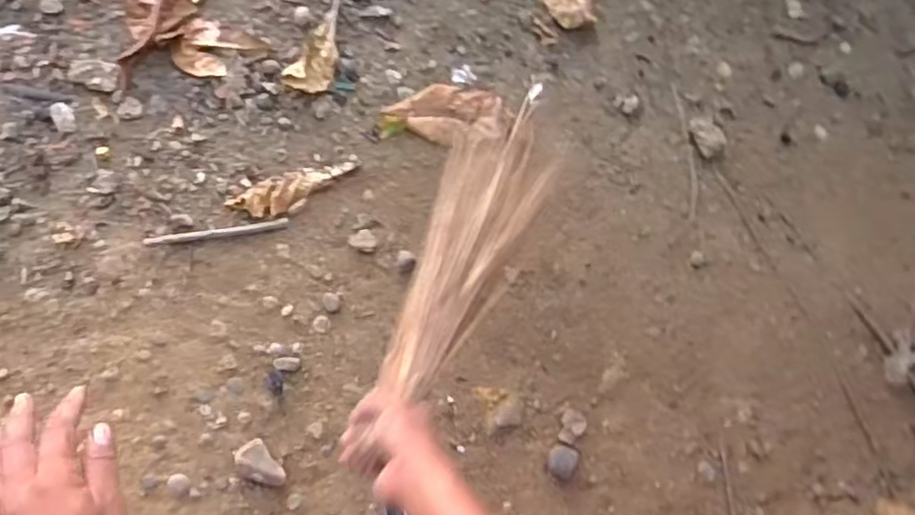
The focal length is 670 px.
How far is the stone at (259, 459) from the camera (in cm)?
113.7
